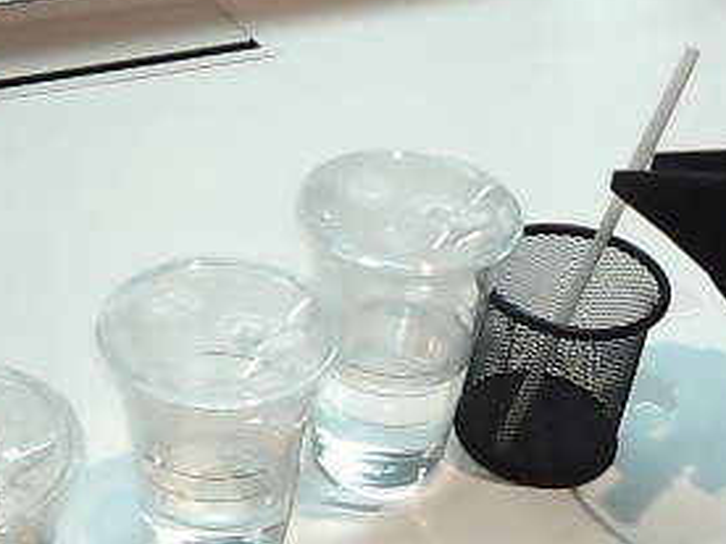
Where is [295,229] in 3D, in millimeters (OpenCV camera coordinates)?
(-42, -26, 753)

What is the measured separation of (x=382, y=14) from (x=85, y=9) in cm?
24.7

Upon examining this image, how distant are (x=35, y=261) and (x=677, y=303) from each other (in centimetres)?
38.3

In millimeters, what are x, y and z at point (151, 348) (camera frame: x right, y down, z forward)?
(-82, 29, 458)

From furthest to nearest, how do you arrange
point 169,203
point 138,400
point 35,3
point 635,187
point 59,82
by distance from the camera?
point 35,3
point 59,82
point 169,203
point 635,187
point 138,400

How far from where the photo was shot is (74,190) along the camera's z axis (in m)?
0.766

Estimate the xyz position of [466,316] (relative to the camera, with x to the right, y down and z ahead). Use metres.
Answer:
(0.044, 0.019, 0.511)

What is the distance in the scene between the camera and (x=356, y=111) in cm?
88.9

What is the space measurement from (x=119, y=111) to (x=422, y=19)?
0.991ft

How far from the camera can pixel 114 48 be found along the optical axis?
933 millimetres

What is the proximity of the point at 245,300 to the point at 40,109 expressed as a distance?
0.425 meters

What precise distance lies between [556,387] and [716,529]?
0.356 feet

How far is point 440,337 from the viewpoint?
0.508 meters

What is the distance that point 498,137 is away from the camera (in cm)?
87.5

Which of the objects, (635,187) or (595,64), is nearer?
(635,187)

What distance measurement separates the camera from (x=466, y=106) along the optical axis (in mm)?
909

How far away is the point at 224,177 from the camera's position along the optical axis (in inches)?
31.32

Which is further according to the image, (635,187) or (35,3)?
(35,3)

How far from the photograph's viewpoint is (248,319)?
476 millimetres

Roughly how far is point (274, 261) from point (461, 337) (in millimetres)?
229

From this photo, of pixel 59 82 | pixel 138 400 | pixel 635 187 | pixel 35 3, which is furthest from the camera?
pixel 35 3

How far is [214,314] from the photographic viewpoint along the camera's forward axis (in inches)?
18.76

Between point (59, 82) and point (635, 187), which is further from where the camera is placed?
point (59, 82)
